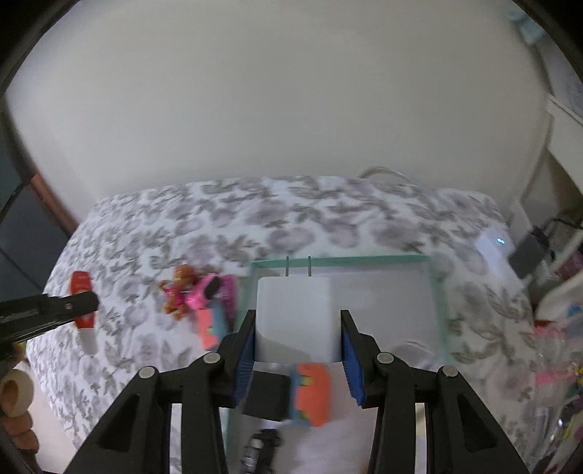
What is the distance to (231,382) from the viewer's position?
0.066 metres

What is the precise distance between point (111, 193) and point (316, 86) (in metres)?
0.793

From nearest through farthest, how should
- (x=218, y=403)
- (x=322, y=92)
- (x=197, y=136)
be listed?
(x=218, y=403) → (x=322, y=92) → (x=197, y=136)

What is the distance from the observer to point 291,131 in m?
0.379

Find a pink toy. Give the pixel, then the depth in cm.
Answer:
(213,290), 26.8 cm

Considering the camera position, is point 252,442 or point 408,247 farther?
point 408,247

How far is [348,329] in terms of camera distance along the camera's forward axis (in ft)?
0.316

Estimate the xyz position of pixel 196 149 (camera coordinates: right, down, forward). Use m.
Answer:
(-0.230, -0.249, 0.441)

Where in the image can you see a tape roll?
(13, 396)

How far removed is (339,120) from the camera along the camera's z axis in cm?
34.2

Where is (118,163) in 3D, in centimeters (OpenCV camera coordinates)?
(-56.3, -29.6, 50.0)

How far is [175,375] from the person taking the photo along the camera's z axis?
67mm

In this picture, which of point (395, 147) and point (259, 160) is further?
point (259, 160)

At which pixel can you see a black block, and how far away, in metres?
(268, 396), 0.191 metres

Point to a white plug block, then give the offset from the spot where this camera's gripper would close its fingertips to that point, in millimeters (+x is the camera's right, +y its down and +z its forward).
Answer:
[295,303], offset (-1, -15, -25)

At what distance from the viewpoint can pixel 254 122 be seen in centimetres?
37.4

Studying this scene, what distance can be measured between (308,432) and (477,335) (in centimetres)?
23.6

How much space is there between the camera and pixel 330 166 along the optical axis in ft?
1.394

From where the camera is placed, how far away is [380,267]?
274 millimetres

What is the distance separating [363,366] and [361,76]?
1.292 ft

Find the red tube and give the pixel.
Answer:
(81, 286)

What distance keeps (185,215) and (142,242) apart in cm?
11.7
